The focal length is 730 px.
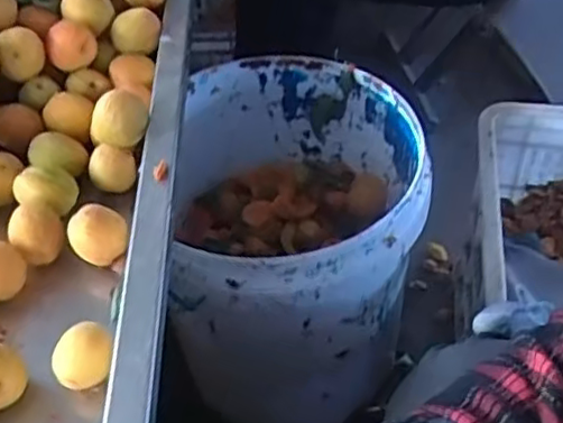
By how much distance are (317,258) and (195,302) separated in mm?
132

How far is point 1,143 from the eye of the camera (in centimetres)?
68.0

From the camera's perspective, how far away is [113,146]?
0.634 metres

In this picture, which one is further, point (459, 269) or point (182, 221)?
point (459, 269)

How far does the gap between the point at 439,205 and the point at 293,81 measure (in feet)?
2.027

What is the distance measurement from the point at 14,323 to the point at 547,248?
1.985ft

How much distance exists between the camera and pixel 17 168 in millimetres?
637

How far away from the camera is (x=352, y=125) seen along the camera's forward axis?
2.936 feet

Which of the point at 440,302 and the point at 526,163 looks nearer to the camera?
the point at 526,163

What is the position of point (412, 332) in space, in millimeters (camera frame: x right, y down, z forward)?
(182, 169, 1016)

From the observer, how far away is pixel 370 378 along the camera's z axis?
34.31 inches

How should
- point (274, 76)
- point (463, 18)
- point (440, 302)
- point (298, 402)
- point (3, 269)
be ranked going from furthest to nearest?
point (463, 18) → point (440, 302) → point (274, 76) → point (298, 402) → point (3, 269)

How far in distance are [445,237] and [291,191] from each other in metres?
0.693

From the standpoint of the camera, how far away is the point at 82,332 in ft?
1.636

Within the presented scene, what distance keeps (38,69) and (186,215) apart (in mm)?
288

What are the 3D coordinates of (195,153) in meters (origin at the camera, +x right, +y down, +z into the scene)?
(-0.112, -0.076, 0.960)

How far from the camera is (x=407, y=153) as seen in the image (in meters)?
0.807

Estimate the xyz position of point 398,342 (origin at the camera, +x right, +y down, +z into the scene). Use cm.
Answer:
(15.9, 17.8, 98.7)

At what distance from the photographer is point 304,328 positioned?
71.7 cm

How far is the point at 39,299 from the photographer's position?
0.592 metres

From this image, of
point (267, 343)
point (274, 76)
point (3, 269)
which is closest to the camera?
point (3, 269)

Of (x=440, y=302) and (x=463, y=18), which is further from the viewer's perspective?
(x=463, y=18)

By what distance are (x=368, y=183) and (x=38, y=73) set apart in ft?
1.311
